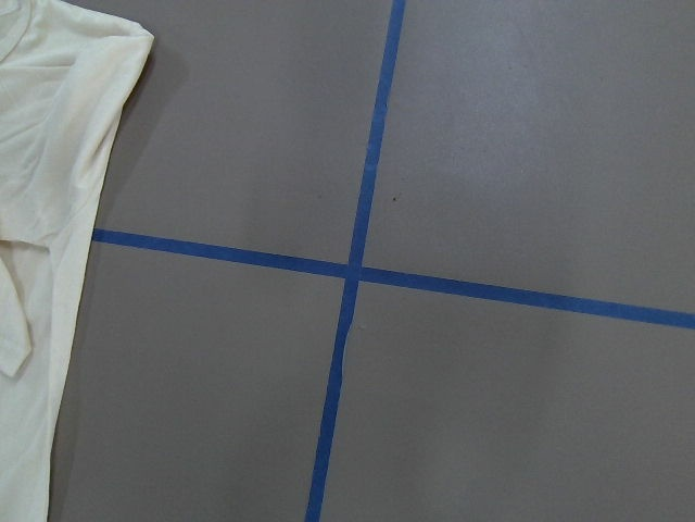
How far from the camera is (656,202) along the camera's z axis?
34.5 cm

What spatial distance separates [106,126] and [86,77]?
0.04m

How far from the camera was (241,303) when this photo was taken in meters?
0.36

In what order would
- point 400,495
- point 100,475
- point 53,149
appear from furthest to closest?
point 53,149 → point 100,475 → point 400,495

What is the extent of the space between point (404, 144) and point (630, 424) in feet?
0.80

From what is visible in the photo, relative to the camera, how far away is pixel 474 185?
1.179ft

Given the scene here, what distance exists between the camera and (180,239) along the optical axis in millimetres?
376

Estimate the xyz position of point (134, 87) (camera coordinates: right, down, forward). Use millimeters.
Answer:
(-172, -137, 402)

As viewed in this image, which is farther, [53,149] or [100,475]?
[53,149]

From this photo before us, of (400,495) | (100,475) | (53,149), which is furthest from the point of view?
(53,149)

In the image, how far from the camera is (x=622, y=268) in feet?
1.12

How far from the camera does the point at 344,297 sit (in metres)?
0.36

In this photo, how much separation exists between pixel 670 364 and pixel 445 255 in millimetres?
162

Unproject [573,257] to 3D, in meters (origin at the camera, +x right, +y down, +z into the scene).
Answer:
(0.154, -0.002, 0.345)

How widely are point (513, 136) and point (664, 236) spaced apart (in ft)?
0.40

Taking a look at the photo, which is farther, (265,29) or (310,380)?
(265,29)

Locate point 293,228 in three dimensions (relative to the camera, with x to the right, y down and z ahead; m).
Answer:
(-0.040, -0.022, 0.368)

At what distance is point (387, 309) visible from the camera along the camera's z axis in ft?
1.15

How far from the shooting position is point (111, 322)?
1.217 ft

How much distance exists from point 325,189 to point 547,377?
20.2 centimetres

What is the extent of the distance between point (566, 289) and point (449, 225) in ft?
0.29

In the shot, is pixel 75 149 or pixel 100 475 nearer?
pixel 100 475

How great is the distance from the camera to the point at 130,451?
0.35 metres
